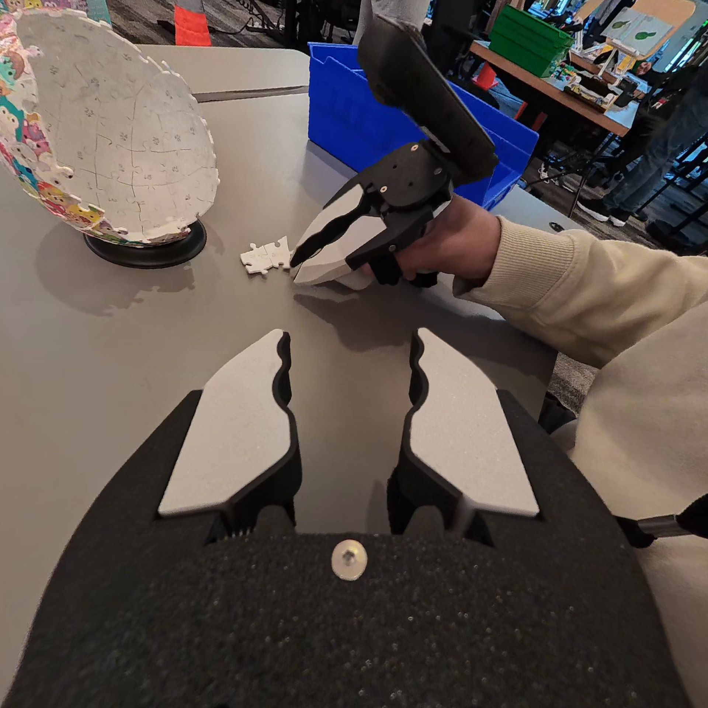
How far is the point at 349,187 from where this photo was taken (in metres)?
0.262

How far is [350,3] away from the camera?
2102mm

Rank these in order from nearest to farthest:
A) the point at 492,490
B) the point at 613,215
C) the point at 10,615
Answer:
the point at 492,490, the point at 10,615, the point at 613,215

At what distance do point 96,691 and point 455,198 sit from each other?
29.6 centimetres

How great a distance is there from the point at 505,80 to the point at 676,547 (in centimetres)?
187.2

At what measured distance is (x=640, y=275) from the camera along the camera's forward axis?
0.795 feet

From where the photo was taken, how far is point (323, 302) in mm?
279

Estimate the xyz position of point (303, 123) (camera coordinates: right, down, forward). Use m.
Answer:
(-0.081, -0.370, 0.477)

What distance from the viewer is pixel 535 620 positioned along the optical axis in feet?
0.140

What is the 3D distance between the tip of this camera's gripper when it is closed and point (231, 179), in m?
0.311

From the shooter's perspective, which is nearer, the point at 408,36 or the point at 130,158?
the point at 408,36

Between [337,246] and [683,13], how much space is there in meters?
2.603

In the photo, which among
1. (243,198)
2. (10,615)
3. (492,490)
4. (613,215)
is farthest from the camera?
(613,215)

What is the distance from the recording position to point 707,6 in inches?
130.93

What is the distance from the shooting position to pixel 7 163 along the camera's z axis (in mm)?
169

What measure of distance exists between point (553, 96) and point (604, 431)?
162.9cm

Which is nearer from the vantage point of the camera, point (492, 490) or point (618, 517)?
point (492, 490)

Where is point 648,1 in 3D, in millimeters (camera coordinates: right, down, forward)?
(1561, -1872, 1576)

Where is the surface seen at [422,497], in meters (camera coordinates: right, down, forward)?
(0.016, 0.034, 0.071)

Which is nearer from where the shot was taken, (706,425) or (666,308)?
(706,425)

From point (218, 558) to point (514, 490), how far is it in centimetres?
5.9

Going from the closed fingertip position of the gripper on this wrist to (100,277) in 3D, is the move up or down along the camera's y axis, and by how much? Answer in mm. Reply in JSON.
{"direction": "up", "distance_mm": 49}

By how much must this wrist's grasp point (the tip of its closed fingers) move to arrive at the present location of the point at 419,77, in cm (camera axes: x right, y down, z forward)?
(3.8, -14.5, 2.3)

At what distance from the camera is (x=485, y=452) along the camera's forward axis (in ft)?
0.236

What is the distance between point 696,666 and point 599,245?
26.4cm

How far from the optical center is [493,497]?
6.2 centimetres

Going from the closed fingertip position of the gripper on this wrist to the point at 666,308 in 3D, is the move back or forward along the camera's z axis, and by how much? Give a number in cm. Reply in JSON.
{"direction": "forward", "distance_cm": 10.0}
